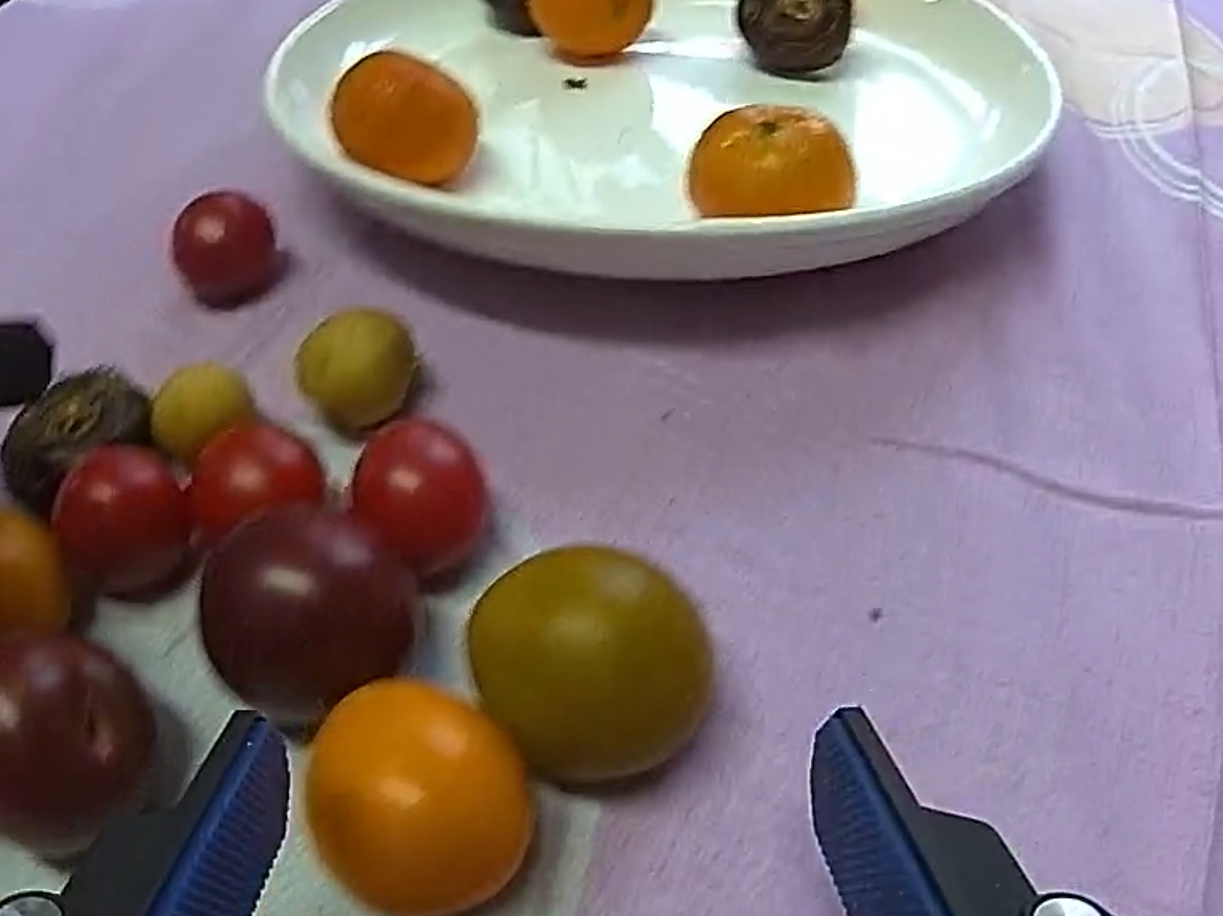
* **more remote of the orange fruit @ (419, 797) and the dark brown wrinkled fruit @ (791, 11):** the dark brown wrinkled fruit
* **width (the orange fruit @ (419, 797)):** 3.5 cm
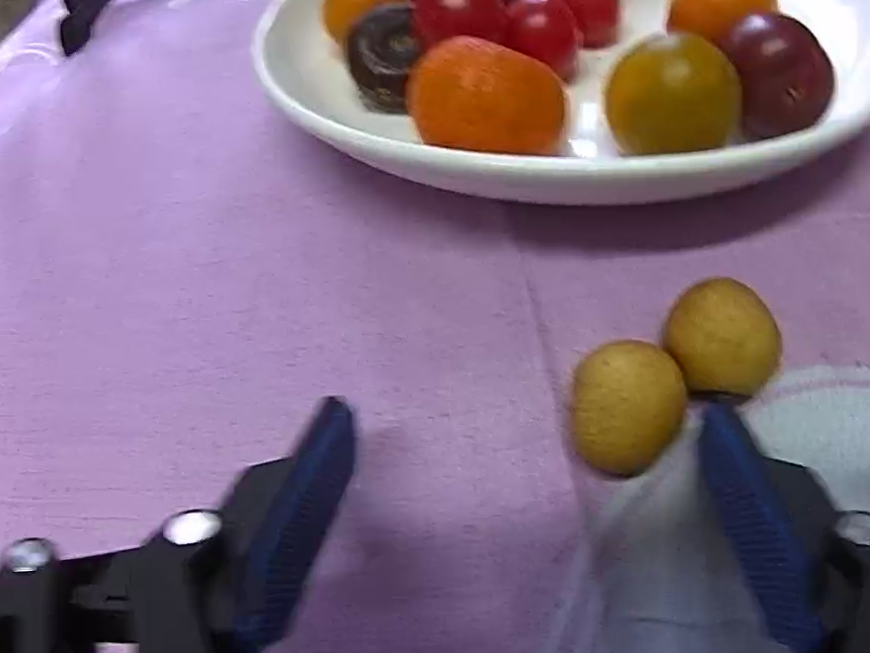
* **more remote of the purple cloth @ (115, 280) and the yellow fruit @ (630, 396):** the purple cloth
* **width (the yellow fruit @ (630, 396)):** 2.4 cm
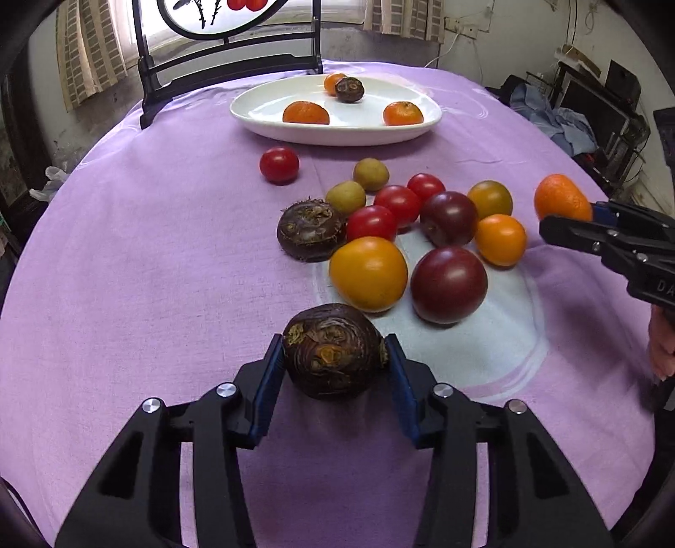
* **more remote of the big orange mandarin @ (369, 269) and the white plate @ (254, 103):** the white plate
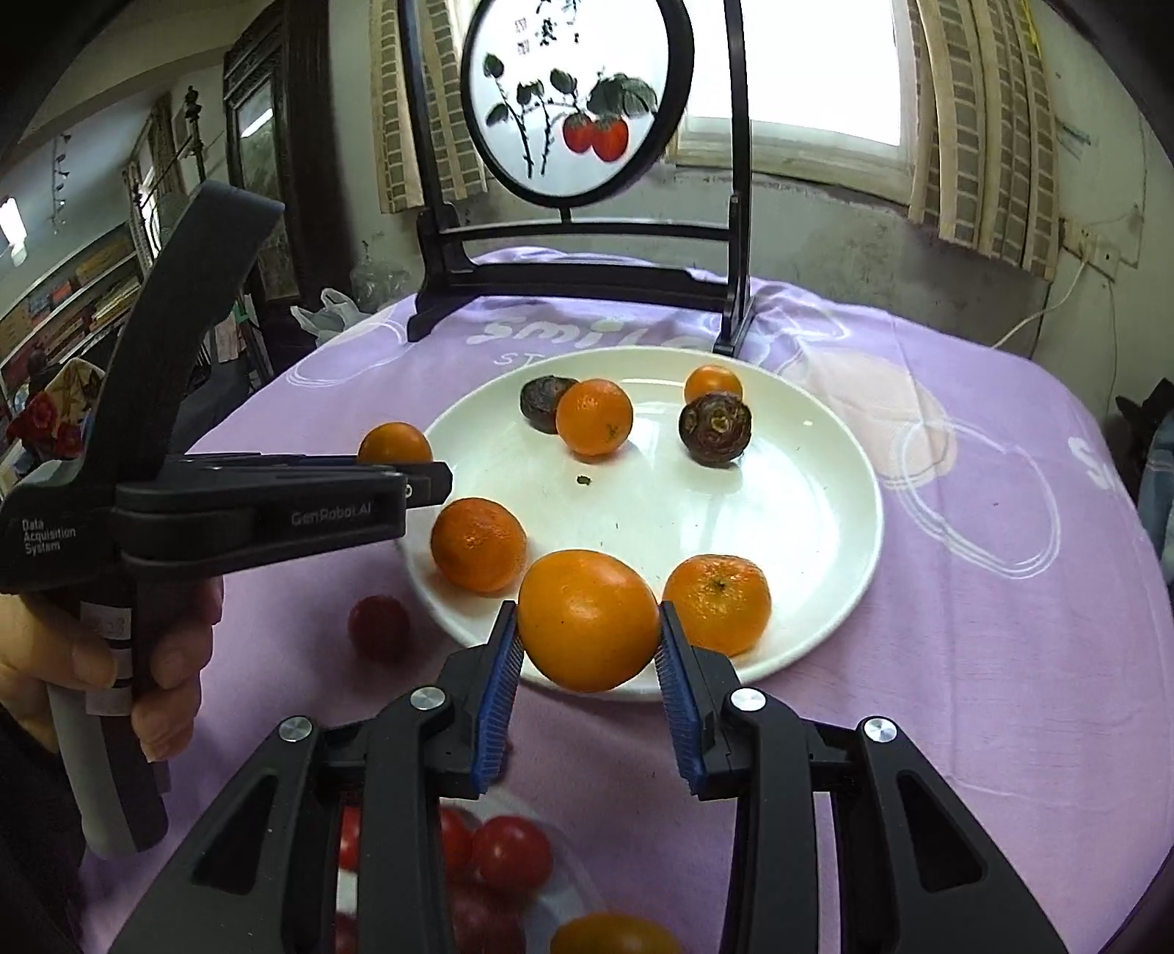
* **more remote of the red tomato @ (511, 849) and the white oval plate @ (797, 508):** the white oval plate
